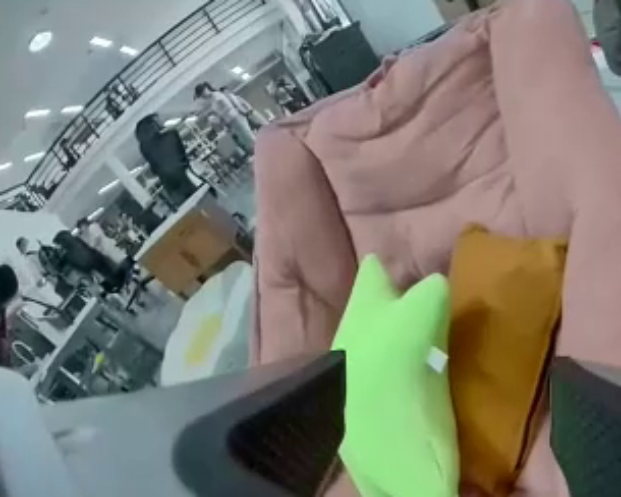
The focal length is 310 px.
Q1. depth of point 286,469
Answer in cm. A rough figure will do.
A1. Its depth is about 7 centimeters.

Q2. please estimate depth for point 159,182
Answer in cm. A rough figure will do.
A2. The camera is 244 centimeters from point 159,182.

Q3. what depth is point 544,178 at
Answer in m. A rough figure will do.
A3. I'd say 0.27 meters.

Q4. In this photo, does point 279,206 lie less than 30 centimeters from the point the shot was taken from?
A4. no

